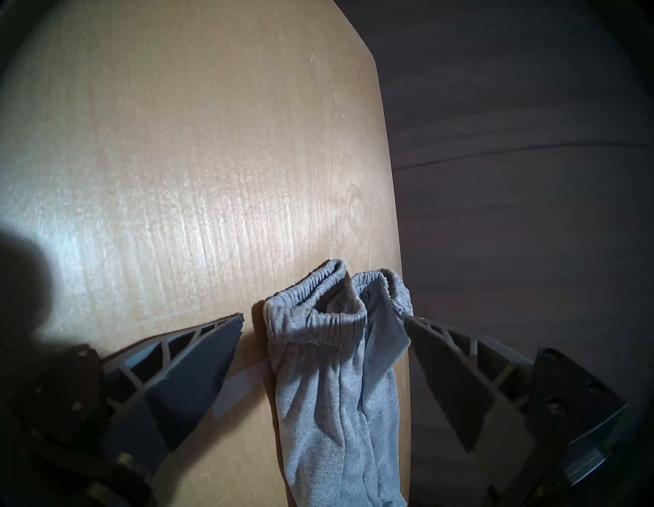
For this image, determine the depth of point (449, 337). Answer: Approx. 84 millimetres.
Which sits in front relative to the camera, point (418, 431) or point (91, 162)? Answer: Point (91, 162).
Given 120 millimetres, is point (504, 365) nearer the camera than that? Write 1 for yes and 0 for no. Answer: 1
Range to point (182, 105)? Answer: Approx. 96 millimetres.
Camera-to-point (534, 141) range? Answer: Approx. 673 millimetres.
